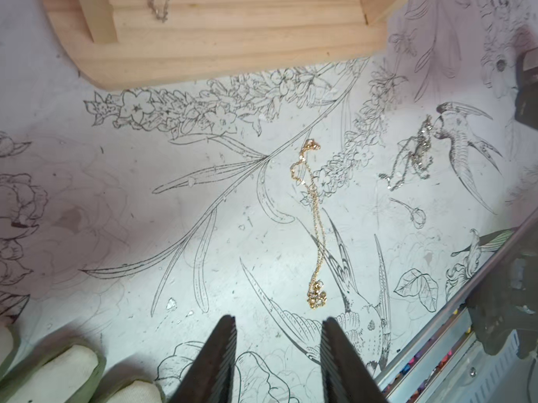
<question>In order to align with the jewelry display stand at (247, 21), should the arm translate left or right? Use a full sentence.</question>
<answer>The lateral correction needed for the jewelry display stand is to the left.</answer>
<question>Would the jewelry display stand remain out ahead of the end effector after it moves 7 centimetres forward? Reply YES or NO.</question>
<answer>YES</answer>
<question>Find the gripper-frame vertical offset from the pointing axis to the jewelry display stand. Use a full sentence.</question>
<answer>The end-effector-frame vertical offset from the gripper line to the jewelry display stand comes out to 10.0 centimetres up.</answer>
